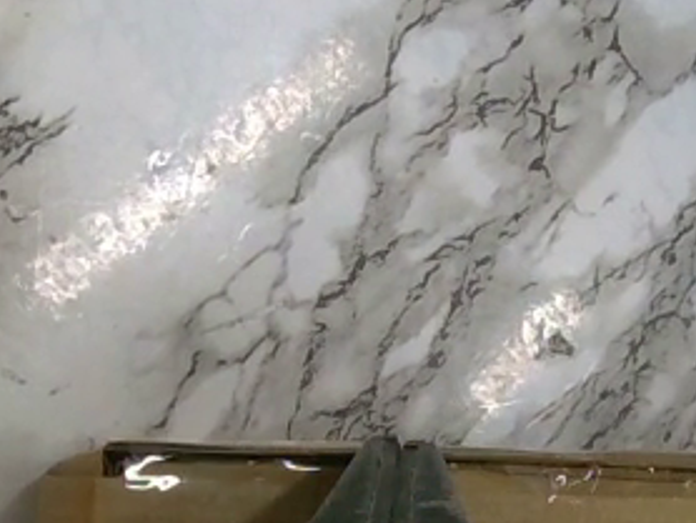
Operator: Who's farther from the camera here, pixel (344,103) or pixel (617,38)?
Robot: pixel (617,38)
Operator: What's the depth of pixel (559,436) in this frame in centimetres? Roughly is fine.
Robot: 22 cm
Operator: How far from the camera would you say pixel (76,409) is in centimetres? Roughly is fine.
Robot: 18 cm
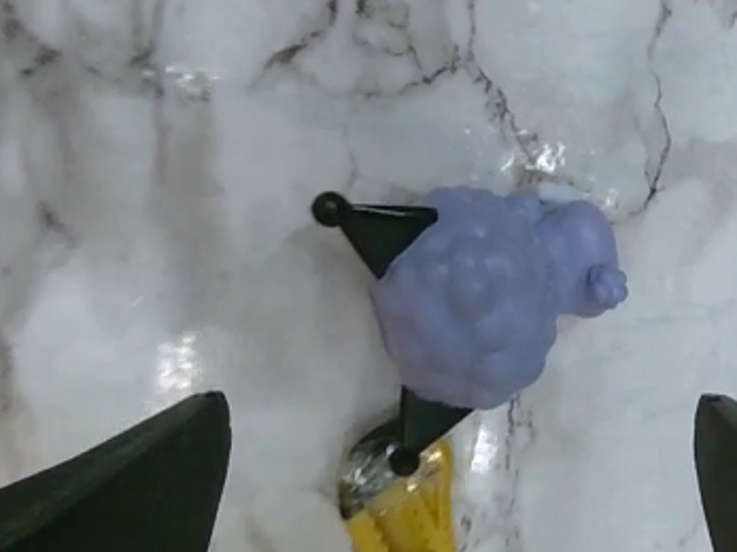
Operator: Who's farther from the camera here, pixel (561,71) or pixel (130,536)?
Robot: pixel (561,71)
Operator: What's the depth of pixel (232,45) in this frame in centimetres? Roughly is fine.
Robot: 19 cm
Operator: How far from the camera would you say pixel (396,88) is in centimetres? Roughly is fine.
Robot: 20 cm
